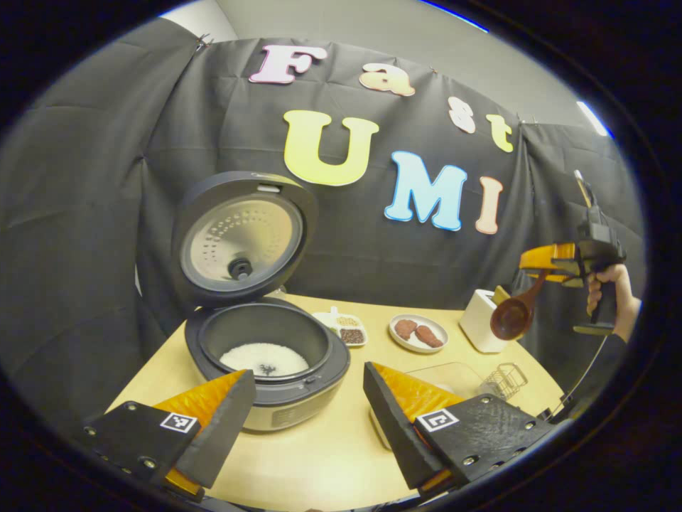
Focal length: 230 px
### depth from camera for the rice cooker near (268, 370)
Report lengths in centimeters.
35.9

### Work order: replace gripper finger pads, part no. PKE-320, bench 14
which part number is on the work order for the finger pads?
The work order lists part number PKE-320.

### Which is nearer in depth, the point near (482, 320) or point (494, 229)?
point near (482, 320)

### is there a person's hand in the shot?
Yes, a hand is visible at the right edge, holding a gripper device.

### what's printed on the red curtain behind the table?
The curtain's black, with colorful letters on it.

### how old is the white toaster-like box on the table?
Can't tell its age from a photo.

